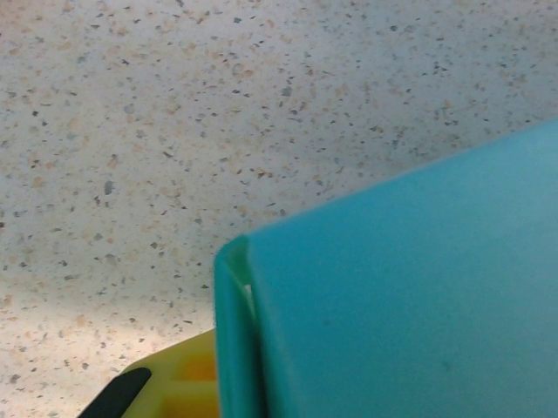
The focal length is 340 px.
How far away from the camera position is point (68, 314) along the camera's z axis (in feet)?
0.423

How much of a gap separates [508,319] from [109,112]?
0.177 metres

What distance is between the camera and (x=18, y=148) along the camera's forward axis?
13.2cm

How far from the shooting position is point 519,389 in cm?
12.0

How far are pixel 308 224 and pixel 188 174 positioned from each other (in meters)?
0.054

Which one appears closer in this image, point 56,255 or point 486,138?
point 56,255

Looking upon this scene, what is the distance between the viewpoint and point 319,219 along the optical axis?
144 mm

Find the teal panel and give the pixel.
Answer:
(401, 296)

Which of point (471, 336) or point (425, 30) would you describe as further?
point (425, 30)

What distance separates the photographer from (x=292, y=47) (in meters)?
0.153

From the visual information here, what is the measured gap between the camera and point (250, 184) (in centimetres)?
14.4

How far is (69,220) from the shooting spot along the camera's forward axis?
132mm

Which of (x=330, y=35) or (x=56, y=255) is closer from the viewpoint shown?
(x=56, y=255)

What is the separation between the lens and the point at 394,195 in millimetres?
151

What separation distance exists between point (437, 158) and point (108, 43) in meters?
0.153

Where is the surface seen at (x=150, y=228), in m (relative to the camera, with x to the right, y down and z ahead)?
(-0.052, 0.008, 0.136)

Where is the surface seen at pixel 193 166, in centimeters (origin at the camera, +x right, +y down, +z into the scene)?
(-3.6, -1.7, 14.1)

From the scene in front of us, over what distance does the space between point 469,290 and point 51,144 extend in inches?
6.89
